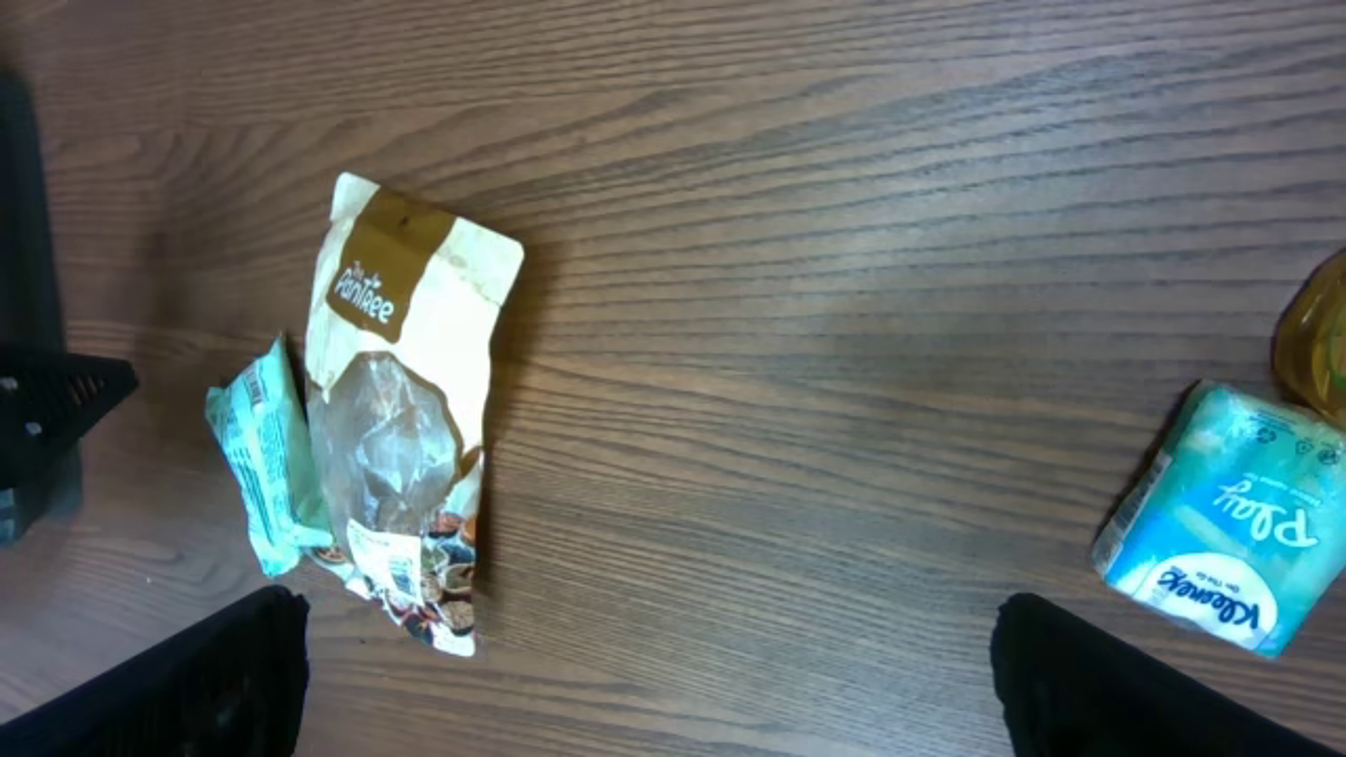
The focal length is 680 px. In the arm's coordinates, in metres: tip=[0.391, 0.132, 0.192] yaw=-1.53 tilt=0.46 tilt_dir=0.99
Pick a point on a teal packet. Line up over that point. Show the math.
Teal packet: at (255, 417)
Where the gripper would land: (853, 386)
Gap right in the image ≈ -0.328 m
Gap up in the image ≈ -0.039 m
Image right, in the arm's axes = (cos(yaw), sin(yaw)) = (cos(-1.53), sin(-1.53)) = (0.041, -0.999)
Image up, in the arm's axes = (-sin(yaw), cos(yaw)) = (0.999, 0.041)
Move = gap right × image right + gap up × image up = -0.328 × (0.041, -0.999) + (-0.039) × (0.999, 0.041) = (-0.052, 0.326) m
New position = tip + move = (0.391, 0.132) + (-0.052, 0.326) = (0.339, 0.458) m
Length of the move = √((-0.052)² + 0.326²) = 0.330 m
Lined up to begin with (within 0.02 m)? 0.330 ≥ 0.02, so no
